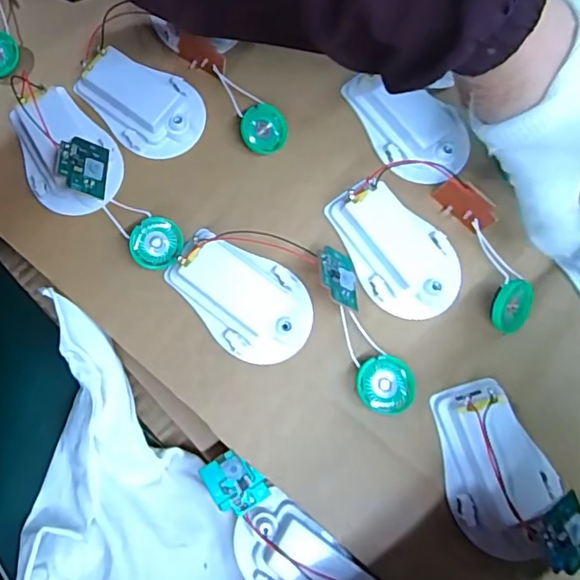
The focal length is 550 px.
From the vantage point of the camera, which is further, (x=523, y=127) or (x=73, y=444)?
(x=73, y=444)

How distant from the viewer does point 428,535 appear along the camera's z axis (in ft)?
0.985

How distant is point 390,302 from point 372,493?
96 millimetres

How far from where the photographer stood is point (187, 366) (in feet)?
0.952

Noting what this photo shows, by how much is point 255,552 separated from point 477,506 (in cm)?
11.1

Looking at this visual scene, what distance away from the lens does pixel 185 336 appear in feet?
0.965

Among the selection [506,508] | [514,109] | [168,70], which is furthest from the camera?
[168,70]

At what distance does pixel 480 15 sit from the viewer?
214 millimetres

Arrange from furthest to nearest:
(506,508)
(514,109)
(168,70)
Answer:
(168,70), (506,508), (514,109)

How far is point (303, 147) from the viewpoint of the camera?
0.322m

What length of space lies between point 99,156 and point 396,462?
0.222 meters

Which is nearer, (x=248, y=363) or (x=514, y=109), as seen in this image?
(x=514, y=109)

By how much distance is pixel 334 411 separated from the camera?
0.980ft

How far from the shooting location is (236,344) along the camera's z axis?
291 mm

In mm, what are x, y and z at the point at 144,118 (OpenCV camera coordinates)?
(-83, -98, 293)

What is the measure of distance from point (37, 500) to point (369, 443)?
0.187 metres

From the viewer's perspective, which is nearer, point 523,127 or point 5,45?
point 523,127

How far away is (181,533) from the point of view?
30.8cm

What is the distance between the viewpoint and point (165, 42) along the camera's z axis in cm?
31.7

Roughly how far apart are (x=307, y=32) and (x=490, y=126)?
95mm

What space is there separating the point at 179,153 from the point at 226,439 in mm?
160

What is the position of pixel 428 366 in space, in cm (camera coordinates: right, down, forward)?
(6.8, 3.8, 31.2)

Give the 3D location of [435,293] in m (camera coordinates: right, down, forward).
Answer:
(0.072, -0.001, 0.310)
